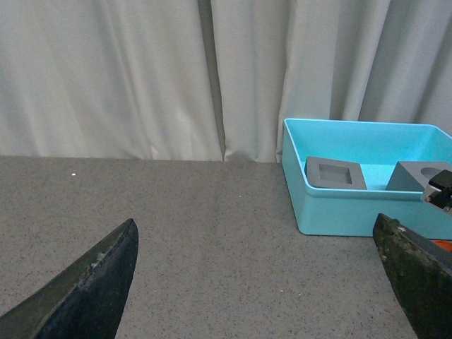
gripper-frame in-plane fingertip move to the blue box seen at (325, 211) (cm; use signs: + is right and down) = (14.0, 19.2)
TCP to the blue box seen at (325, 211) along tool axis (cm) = 25.7
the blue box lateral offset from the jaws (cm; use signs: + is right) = 14.0
